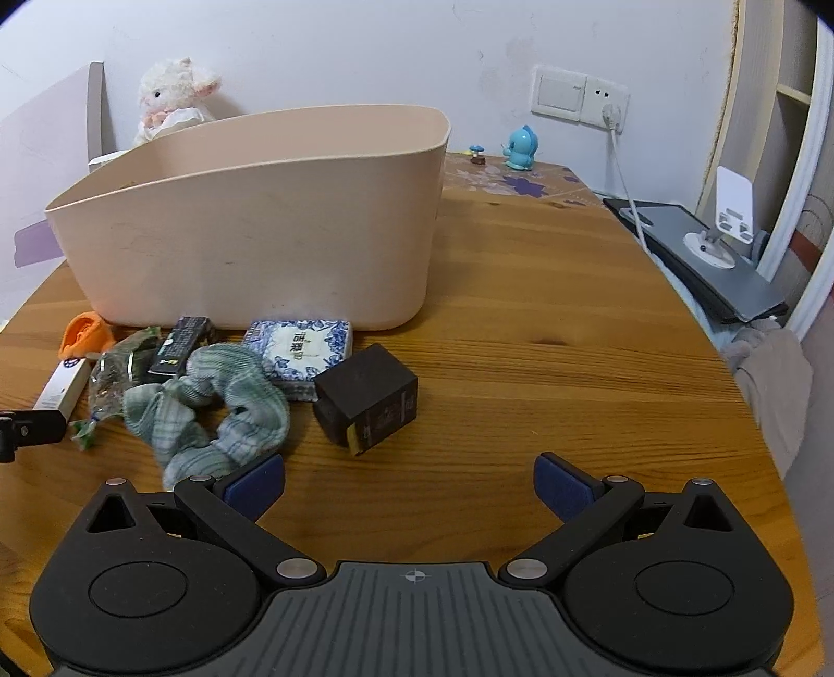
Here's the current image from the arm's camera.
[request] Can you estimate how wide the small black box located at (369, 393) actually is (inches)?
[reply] Roughly 2 inches.
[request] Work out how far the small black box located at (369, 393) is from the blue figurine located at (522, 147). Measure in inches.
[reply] Roughly 20 inches.
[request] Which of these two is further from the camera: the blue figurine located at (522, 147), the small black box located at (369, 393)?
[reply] The blue figurine.
